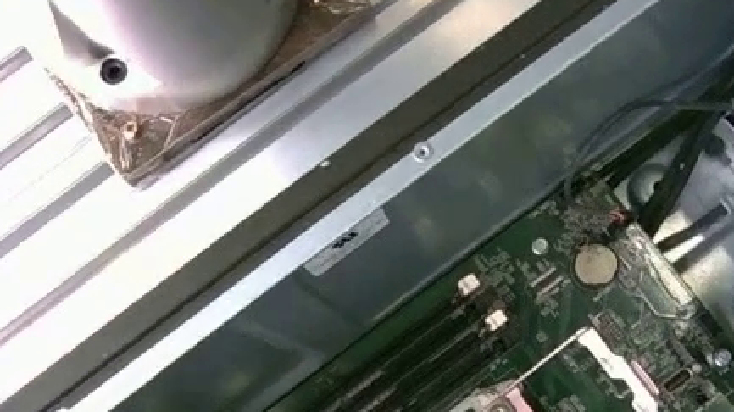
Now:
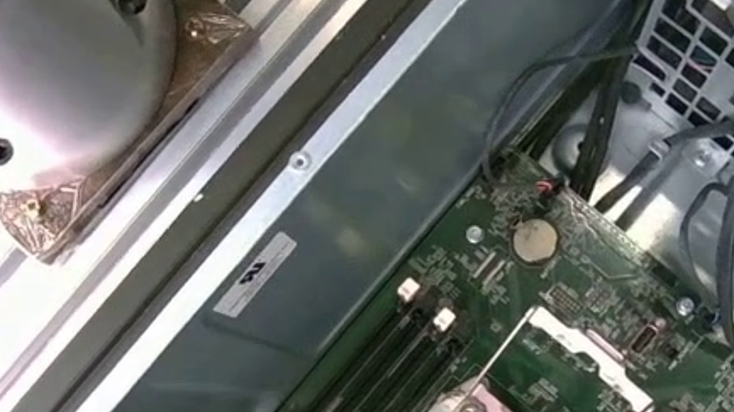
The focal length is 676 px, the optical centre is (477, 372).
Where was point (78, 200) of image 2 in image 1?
[174, 132]
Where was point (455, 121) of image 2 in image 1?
[552, 139]
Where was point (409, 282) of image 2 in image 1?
[470, 277]
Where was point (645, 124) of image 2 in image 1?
[720, 178]
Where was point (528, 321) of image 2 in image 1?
[576, 339]
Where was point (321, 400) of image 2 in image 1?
[362, 370]
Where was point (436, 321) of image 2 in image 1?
[487, 320]
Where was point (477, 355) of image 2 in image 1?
[517, 359]
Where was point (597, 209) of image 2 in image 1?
[659, 248]
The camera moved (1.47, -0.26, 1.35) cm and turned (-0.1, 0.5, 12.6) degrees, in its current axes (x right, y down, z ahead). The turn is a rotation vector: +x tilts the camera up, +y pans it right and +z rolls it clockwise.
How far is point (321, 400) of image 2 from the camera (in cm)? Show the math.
Same point in image 1: (362, 370)
Lens distortion: small
Without the rotation = (362, 370) rotated by (0.1, -0.5, -12.6) degrees = (358, 395)
Disparity in x = 358 - 321 = 37 px
Pixels from centre = 358 - 477 = -119 px
Depth = (focal length * move right - pixels from centre * move ahead) / disparity = (676 * 1.47 - (-119) * 1.35) / 37 = (993.72 - (-160.65)) / 37 = 1154.37 / 37 = 31.2 cm
